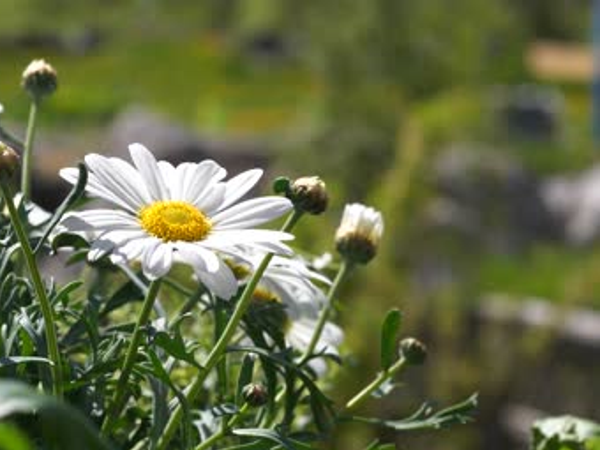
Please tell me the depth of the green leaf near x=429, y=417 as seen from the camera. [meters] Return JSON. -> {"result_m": 0.562}
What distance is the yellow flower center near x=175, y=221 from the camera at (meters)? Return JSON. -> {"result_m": 0.512}
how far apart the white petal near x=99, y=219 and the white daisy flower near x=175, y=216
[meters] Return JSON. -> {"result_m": 0.021}
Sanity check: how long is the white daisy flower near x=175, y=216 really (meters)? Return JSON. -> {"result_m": 0.057}
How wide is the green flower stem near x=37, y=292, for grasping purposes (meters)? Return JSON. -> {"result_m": 0.002}
